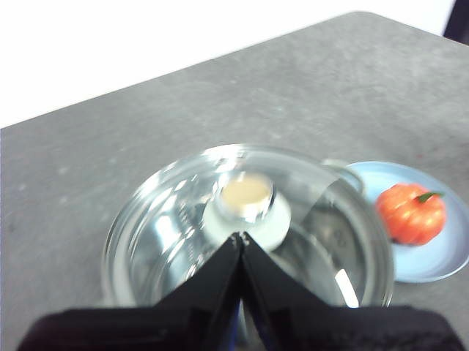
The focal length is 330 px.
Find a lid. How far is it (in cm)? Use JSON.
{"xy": [169, 234], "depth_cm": 34.7}
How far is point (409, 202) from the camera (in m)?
0.413
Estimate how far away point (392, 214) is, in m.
0.410
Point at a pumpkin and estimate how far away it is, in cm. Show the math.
Location: (410, 214)
Opposite edges: (399, 184), (428, 241)
Span in pixels = √((428 - 399)² + (241 - 184)²) = 64 px
Actual span ≈ 7.9 cm
Depth = focal length · actual span / span in pixels = 330 · 7.9 / 64 = 40.7 cm
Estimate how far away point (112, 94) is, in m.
0.753
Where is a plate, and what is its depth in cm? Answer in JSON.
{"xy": [440, 259], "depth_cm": 41.4}
